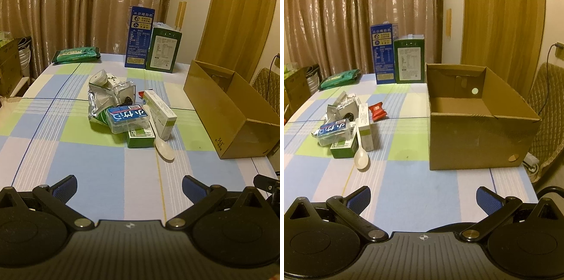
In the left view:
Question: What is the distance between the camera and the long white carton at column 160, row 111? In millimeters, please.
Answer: 344 millimeters

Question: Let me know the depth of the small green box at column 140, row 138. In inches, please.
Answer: 12.9 inches

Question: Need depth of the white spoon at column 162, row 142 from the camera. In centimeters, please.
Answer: 35.3 centimeters

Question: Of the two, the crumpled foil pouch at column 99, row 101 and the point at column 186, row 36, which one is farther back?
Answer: the point at column 186, row 36

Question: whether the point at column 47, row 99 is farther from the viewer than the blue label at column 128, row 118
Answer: yep

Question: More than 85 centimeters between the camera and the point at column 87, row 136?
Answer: nope

